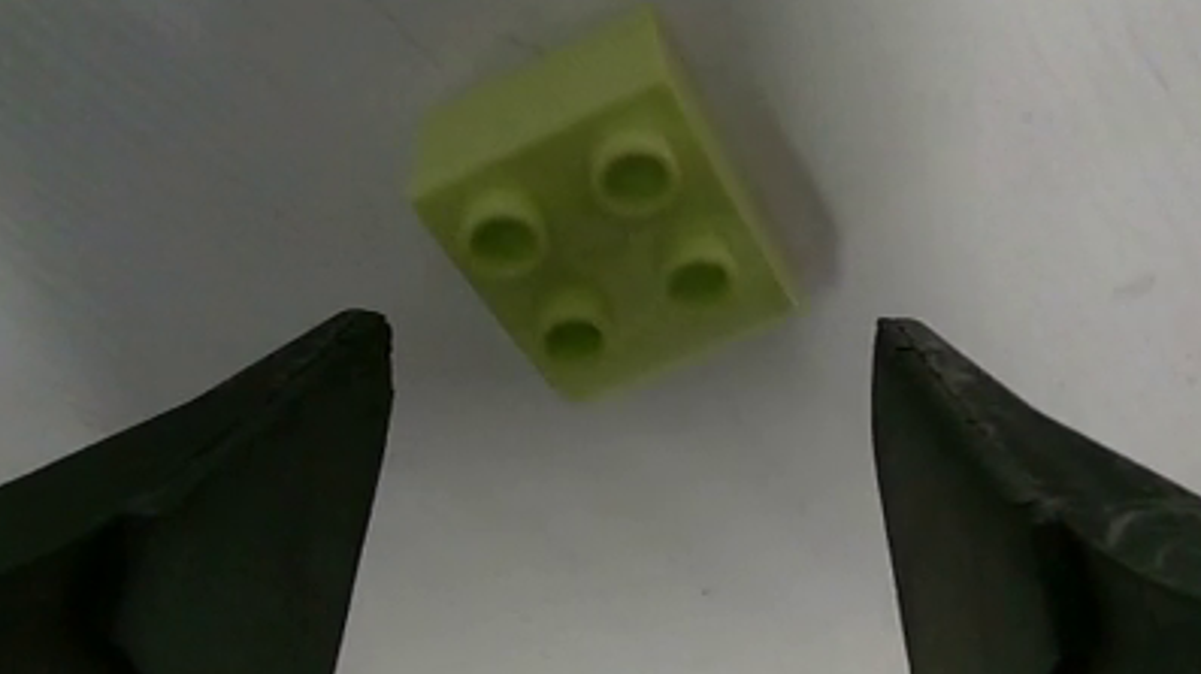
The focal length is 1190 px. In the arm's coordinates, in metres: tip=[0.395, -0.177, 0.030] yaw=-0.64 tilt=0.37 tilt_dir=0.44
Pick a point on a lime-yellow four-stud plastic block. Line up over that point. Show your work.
Lime-yellow four-stud plastic block: pixel (606, 204)
Where the gripper would land: (624, 341)
Gap right in the image: about -0.002 m
Gap up in the image: about 0.026 m
Image right, in the arm's axes = (cos(yaw), sin(yaw)) = (cos(-0.64), sin(-0.64)) = (0.802, -0.597)
Image up, in the arm's axes = (-sin(yaw), cos(yaw)) = (0.597, 0.802)
Move = gap right * image right + gap up * image up = -0.002 * (0.802, -0.597) + 0.026 * (0.597, 0.802) = (0.014, 0.022) m
Goal = tip + move = (0.395, -0.177) + (0.014, 0.022) = (0.409, -0.155) m
Distance to move = sqrt(0.014^2 + 0.022^2) = 0.026 m
Already lined up (within 0.02 m)? 0.026 >= 0.02, so no
